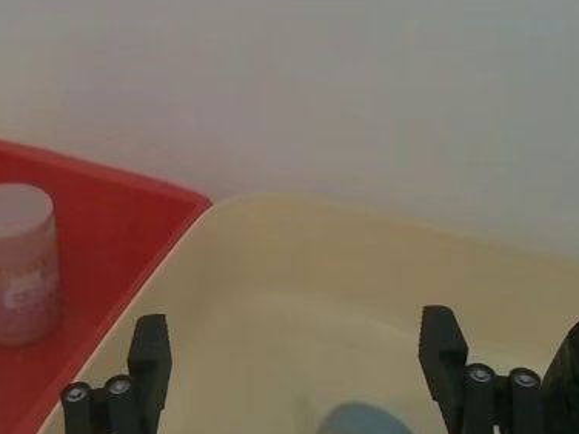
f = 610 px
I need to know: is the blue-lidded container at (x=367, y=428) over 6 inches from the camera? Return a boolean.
true

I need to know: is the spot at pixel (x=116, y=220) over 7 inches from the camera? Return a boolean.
true

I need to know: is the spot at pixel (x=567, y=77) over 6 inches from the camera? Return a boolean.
true

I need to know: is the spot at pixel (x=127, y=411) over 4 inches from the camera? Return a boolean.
true

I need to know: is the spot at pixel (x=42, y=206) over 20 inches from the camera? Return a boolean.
false

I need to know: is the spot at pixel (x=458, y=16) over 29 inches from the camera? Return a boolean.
false

